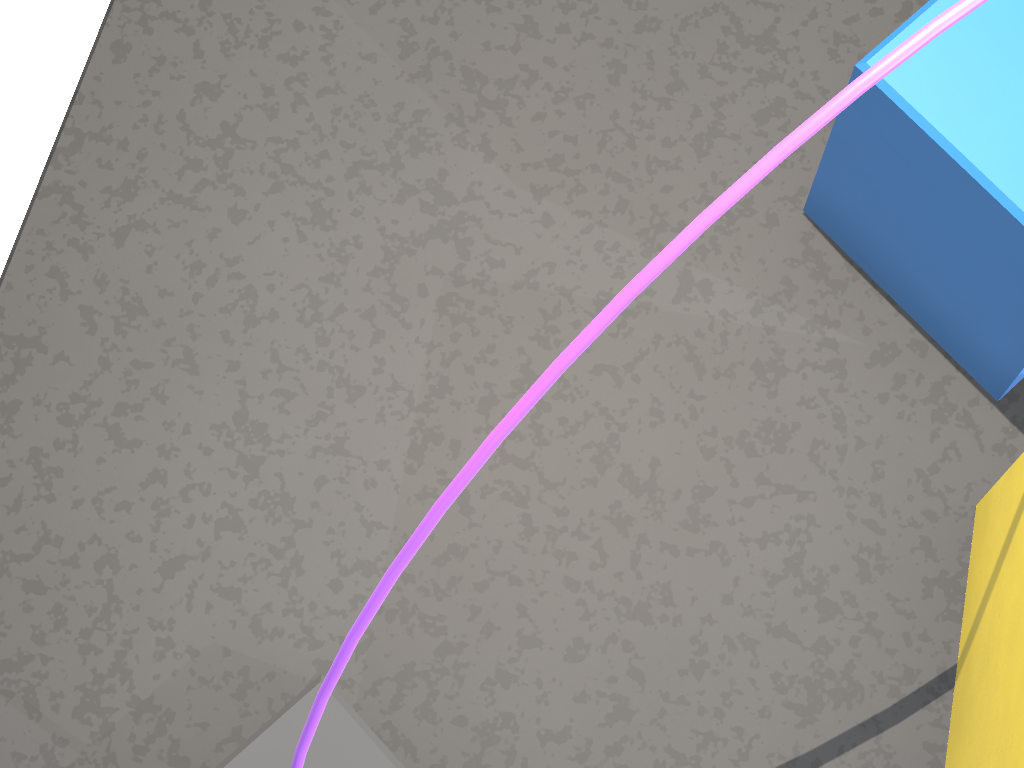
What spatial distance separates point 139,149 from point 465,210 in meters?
0.111

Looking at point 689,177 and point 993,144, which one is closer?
point 993,144

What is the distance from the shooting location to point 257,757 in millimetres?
611

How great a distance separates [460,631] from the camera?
649 mm

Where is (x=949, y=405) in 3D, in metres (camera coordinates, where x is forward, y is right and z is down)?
(0.670, 0.140, 0.007)

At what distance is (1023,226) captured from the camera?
57.0 cm

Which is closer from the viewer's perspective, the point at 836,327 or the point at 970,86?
the point at 970,86

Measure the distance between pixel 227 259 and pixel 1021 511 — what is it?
267 mm

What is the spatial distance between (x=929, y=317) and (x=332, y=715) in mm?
226

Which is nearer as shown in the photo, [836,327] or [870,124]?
[870,124]

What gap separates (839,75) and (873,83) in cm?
29.6

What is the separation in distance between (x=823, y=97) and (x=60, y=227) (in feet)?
0.846

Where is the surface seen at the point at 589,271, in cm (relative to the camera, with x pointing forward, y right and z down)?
(68.4, 2.5, -3.7)

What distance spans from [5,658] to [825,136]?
0.315 meters

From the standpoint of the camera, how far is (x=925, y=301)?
659mm

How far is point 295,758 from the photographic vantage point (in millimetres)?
560

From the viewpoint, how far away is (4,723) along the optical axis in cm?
64.0

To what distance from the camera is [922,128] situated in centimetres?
57.8

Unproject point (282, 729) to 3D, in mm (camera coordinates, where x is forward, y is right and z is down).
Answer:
(613, -67, 101)

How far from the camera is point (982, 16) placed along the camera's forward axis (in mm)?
586

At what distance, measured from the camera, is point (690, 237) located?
42.9 centimetres
